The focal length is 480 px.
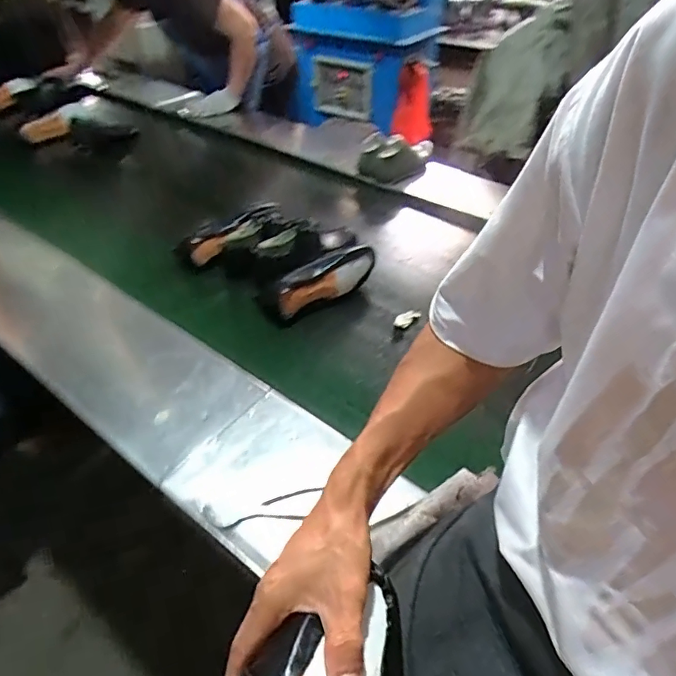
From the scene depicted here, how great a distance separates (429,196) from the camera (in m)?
1.614

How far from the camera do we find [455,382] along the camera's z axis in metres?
0.430

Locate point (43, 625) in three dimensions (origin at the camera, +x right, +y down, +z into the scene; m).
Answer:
(-0.711, 0.696, 1.163)

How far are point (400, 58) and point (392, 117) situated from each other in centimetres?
28.1

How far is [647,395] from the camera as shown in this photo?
0.250 meters

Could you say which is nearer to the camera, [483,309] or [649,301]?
[649,301]

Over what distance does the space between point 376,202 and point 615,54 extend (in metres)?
1.156

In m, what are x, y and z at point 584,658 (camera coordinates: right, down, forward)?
(0.160, 0.208, 0.312)

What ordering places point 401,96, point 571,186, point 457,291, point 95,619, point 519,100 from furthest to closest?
point 401,96, point 519,100, point 95,619, point 457,291, point 571,186

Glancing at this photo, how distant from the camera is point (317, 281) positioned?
97.2 centimetres

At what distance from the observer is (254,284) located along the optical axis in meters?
1.055

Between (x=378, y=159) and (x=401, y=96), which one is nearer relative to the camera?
(x=378, y=159)

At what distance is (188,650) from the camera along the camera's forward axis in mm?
1248

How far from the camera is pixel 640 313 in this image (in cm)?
24.3

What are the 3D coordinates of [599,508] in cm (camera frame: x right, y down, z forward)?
(15.7, 10.2, 28.9)

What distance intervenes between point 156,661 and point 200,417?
0.871m

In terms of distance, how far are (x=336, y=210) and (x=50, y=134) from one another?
3.480ft

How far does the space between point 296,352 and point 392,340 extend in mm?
186

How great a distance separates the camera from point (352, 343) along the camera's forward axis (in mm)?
930

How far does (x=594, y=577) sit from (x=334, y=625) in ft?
0.561

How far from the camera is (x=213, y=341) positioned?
3.005 feet

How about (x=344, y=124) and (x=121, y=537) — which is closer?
(x=121, y=537)

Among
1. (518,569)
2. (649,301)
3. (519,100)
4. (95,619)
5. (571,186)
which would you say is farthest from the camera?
(519,100)
